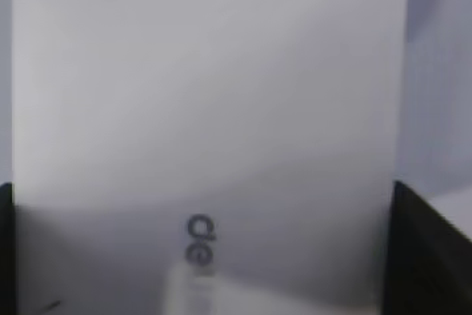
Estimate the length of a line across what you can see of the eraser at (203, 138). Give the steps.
Physical span ≈ 6.0 cm
Edge pixels: (14, 136), (395, 141)
Span in pixels = sqrt((395 - 14)^2 + (141 - 136)^2) = 381 px
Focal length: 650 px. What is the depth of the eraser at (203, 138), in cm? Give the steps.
Distance from the camera = focal length * physical span / span in pixels = 650 * 6.0 / 381 = 10.2 cm
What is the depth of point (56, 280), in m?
0.11
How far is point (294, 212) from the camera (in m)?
0.10
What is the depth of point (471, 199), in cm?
13.1
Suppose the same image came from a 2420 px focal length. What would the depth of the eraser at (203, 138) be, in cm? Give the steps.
Distance from the camera = focal length * physical span / span in pixels = 2420 * 6.0 / 381 = 38.1 cm
